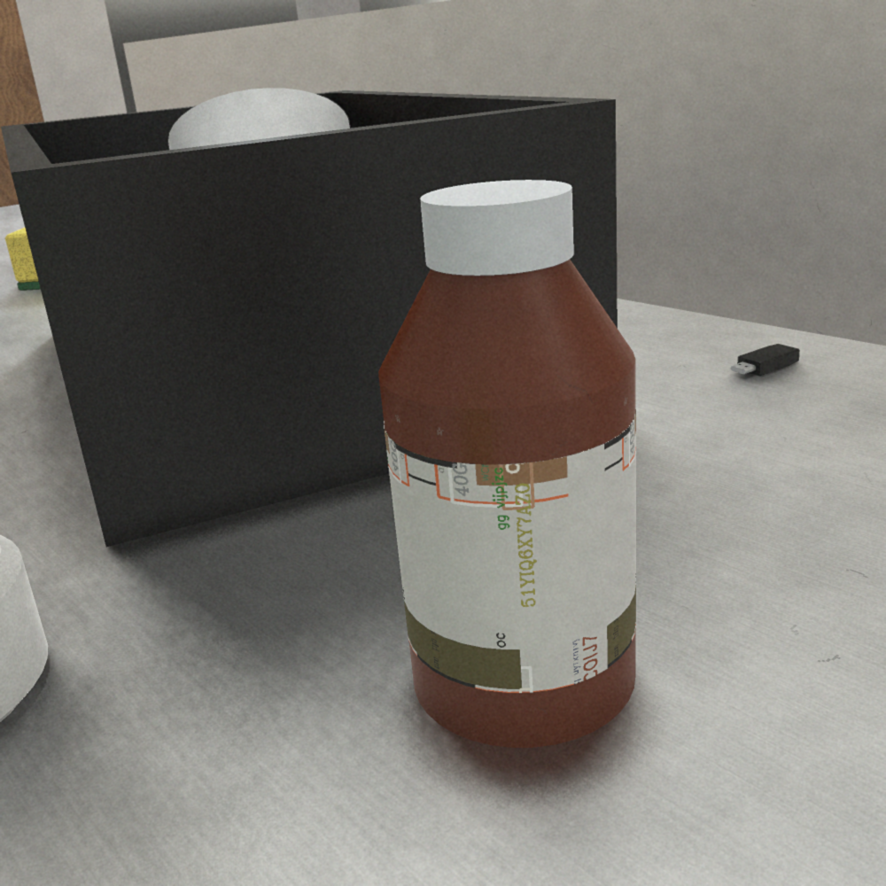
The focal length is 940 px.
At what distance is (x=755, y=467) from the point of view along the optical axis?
325 millimetres

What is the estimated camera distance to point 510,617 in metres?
0.194

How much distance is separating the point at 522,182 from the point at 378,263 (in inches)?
4.97

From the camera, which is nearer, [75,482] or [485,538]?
[485,538]

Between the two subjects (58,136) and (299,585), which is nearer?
(299,585)

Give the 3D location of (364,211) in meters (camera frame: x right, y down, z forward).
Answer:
(-0.026, -0.076, 0.308)

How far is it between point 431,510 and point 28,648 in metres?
0.116

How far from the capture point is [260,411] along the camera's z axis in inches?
12.45

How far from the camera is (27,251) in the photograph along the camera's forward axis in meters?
0.678

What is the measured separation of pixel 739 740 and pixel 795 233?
467mm

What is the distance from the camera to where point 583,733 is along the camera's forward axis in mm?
209

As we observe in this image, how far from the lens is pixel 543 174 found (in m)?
0.331

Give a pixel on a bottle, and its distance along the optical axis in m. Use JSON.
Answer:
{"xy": [513, 474], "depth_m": 0.181}

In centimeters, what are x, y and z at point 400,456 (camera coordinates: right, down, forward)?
(-0.9, 0.3, 19.3)

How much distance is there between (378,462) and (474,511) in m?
0.159

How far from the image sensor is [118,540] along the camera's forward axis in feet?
1.020

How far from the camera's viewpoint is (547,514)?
0.185 metres

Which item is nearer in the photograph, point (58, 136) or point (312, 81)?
point (58, 136)
